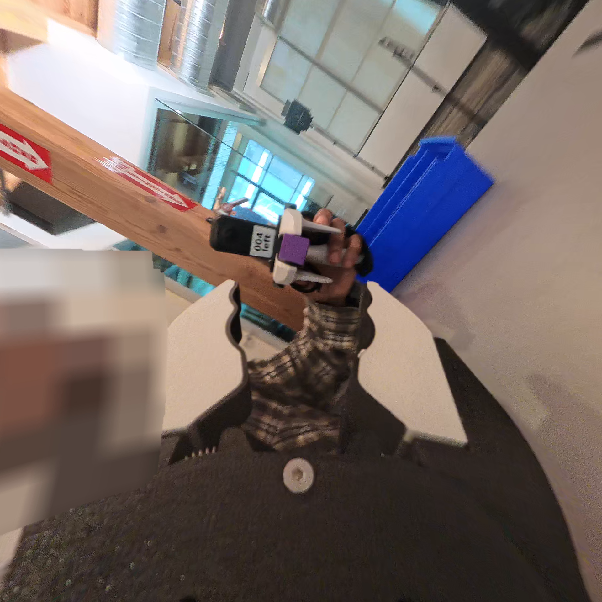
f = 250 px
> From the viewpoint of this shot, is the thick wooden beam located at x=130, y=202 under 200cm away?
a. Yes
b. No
a
